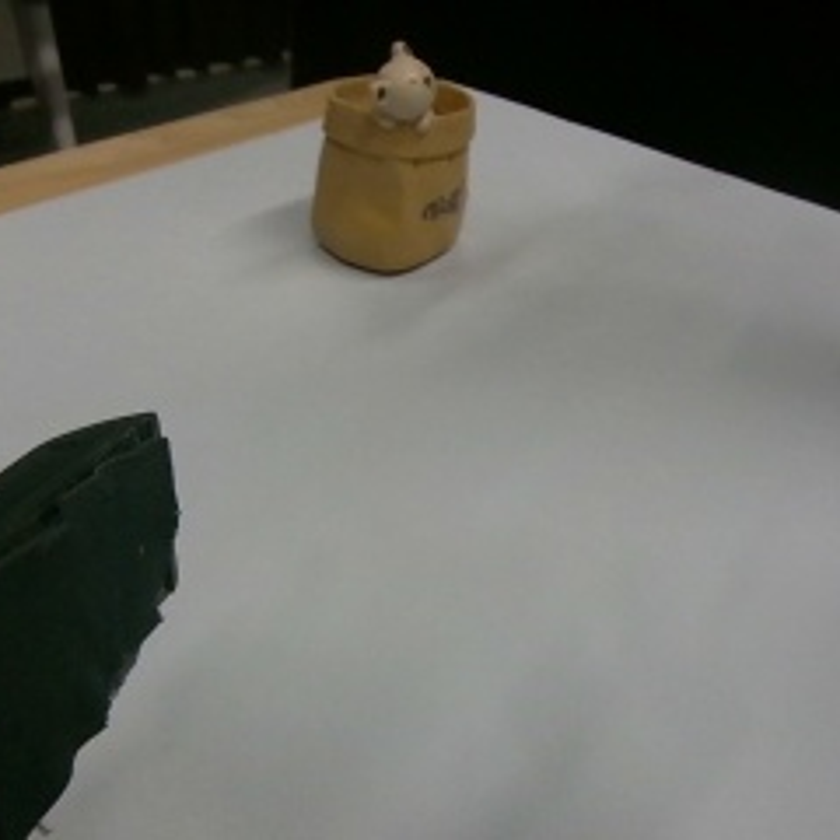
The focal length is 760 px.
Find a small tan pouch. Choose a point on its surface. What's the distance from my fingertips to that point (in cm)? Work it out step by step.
Where the fingertips would meet: pixel (534, 470), depth ~ 11.4 cm
Small tan pouch: pixel (393, 166), depth ~ 35.9 cm
Ahead = object depth - fingertip depth = 35.9 - 11.4 = 24.5 cm
Right of the fingertips ~ -4.5 cm
Down from the fingertips ~ -12.8 cm
Straight-line distance = sqrt(ahead**2 + right**2 + down**2) = sqrt(24.5**2 + (-4.5)**2 + (-12.8)**2) = 28.0 cm
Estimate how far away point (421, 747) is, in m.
0.20
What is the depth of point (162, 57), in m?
2.49
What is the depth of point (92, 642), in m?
0.07
